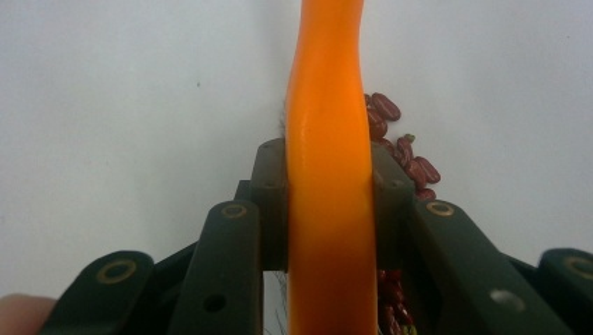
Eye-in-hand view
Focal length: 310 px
Prompt: Camera-to-beans located at (x=402, y=148) range?
(A) 31.1 cm
(B) 21.0 cm
(C) 46.0 cm
(D) 14.2 cm
Response: (D)

Prompt: What's the distance to the surface at (x=472, y=150) from the camera position?
(A) 3.6 cm
(B) 14.1 cm
(C) 5.7 cm
(D) 9.0 cm
Response: (B)

Prompt: Depth to the surface at (x=214, y=176), please.
(A) 25.8 cm
(B) 15.2 cm
(C) 9.0 cm
Response: (B)

Prompt: Relative to the surface at (x=518, y=214), how far back does the surface at (x=28, y=63) sit?
(A) 5.5 cm
(B) 16.1 cm
(C) 9.4 cm
(D) 3.2 cm
Response: (D)

Prompt: does the surface at (x=192, y=229) sit further than 28 cm away from the lens
(A) No
(B) Yes
Response: (A)

